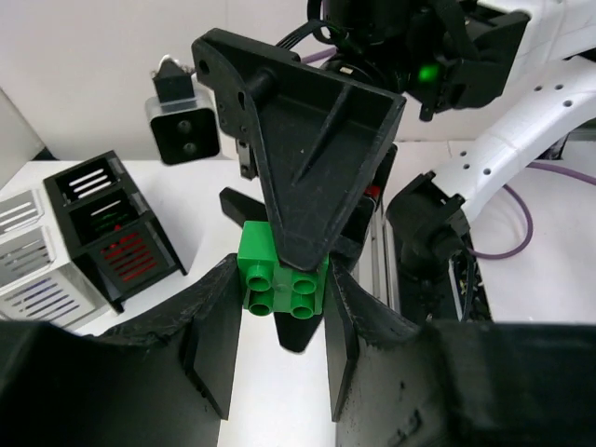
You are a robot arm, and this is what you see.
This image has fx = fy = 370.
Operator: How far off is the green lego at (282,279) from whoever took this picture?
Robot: 13.3 centimetres
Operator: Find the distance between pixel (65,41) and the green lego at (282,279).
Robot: 71.9 centimetres
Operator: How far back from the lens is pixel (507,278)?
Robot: 49.8 centimetres
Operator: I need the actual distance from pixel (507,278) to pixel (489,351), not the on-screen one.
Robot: 54.2 centimetres
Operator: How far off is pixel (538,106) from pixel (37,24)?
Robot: 75.6 centimetres
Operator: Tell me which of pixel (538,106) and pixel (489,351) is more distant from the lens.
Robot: pixel (538,106)
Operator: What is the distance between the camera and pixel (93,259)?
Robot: 44.5 centimetres
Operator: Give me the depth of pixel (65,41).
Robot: 62.6 centimetres
